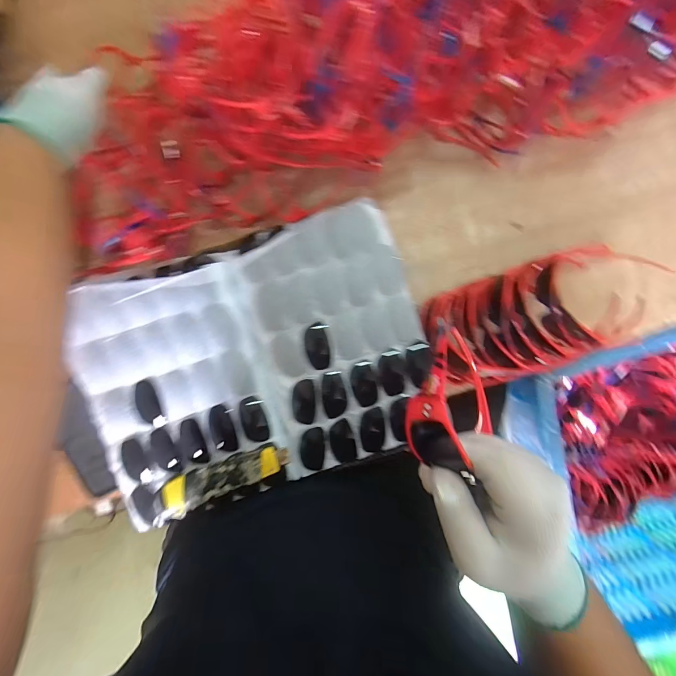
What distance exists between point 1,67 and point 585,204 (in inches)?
31.72

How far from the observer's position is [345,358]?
39.5 centimetres

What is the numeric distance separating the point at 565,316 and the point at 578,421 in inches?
19.70

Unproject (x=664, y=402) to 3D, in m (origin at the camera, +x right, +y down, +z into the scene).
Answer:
(0.807, 0.160, 0.832)

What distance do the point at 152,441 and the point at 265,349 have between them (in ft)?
0.551

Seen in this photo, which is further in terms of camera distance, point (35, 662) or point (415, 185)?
point (35, 662)

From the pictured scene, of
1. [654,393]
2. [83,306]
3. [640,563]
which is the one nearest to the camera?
[83,306]

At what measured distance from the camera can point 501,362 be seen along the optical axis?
0.436m

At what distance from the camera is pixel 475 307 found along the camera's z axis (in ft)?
1.396

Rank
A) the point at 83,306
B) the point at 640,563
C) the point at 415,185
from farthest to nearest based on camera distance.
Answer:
the point at 640,563 > the point at 415,185 > the point at 83,306

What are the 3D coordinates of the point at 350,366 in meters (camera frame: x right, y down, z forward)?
(0.015, 0.033, 0.398)

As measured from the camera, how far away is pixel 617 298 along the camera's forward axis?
470 millimetres

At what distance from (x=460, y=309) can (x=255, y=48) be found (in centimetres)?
34.9

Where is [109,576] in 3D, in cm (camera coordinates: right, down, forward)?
(-56.0, 58.4, 82.8)

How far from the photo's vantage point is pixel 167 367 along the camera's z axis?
1.277 feet

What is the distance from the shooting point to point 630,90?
376 millimetres

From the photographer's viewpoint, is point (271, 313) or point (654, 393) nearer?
point (271, 313)

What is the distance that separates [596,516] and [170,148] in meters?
1.068

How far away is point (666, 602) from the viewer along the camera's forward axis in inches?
23.36

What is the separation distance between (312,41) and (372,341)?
290 millimetres

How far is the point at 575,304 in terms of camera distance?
48.0 centimetres

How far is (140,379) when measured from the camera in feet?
1.283

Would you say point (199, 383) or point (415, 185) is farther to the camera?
point (415, 185)
